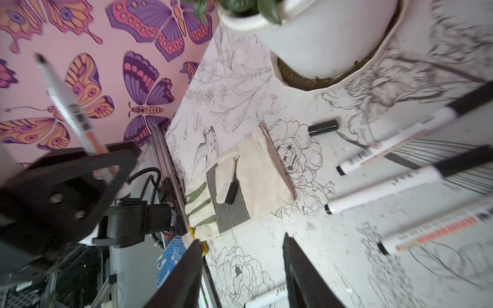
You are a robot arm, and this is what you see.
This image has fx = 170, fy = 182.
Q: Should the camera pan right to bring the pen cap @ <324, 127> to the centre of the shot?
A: yes
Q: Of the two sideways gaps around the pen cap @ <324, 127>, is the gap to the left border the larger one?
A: yes
